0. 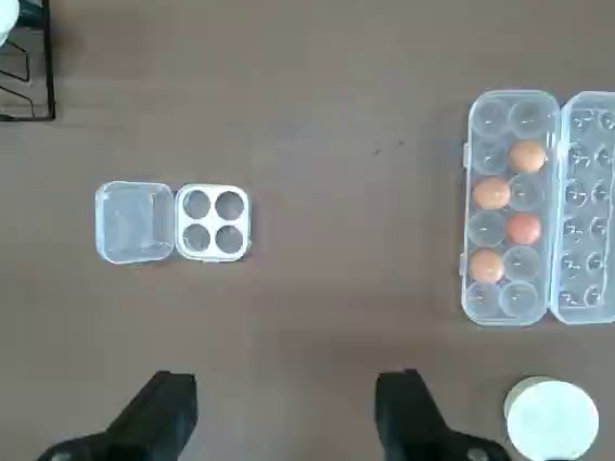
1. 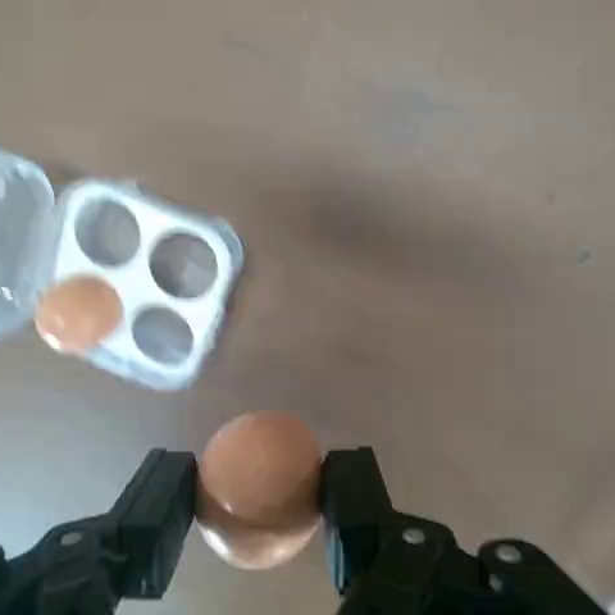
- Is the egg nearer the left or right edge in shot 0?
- right
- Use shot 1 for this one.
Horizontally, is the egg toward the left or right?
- left
